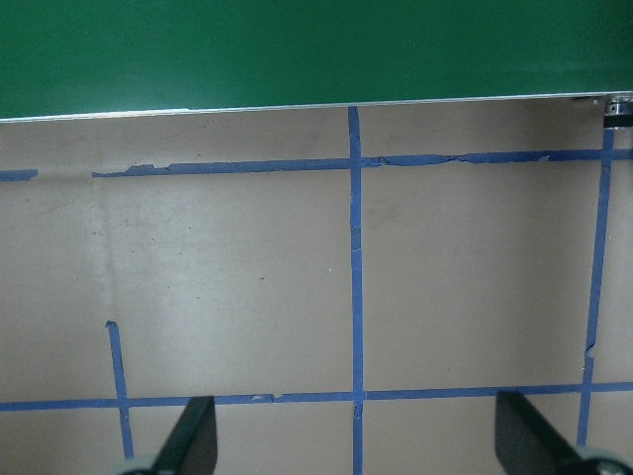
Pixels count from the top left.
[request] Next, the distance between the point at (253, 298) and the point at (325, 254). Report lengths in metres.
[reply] 0.08m
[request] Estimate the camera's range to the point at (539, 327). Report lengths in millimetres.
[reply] 461mm
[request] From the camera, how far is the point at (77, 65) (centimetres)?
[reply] 35cm
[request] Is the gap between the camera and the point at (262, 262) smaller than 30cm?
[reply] no
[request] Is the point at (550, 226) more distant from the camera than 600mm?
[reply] no
